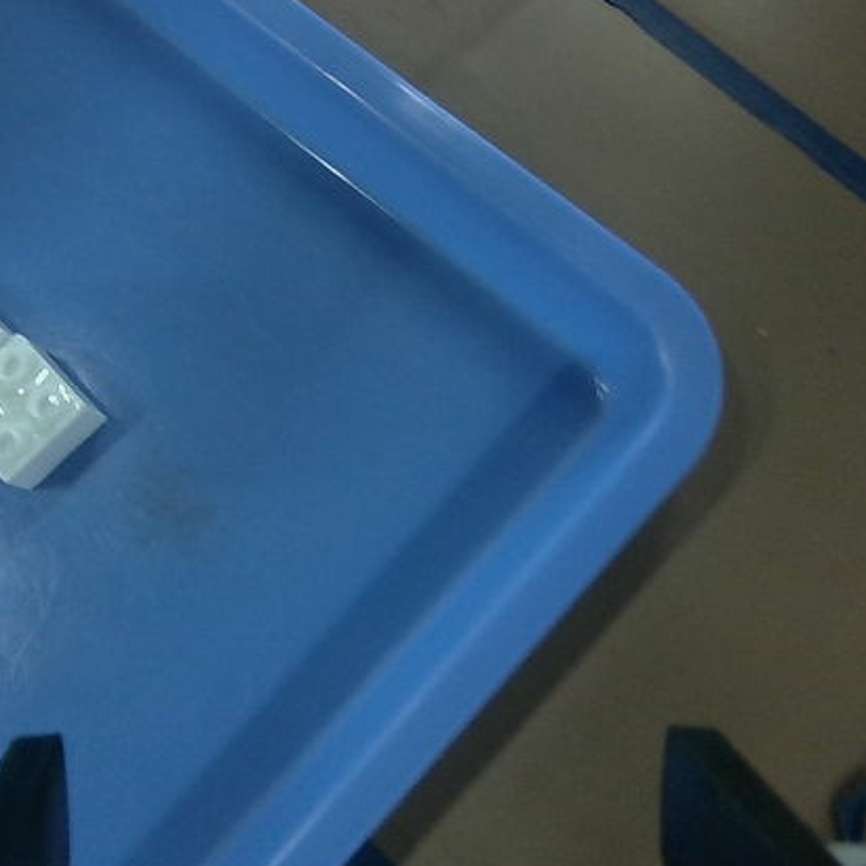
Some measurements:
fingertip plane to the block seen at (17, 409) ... 13 cm
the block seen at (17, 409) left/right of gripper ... left
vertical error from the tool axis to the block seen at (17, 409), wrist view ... up: 4 cm
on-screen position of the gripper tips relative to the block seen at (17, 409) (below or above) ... below
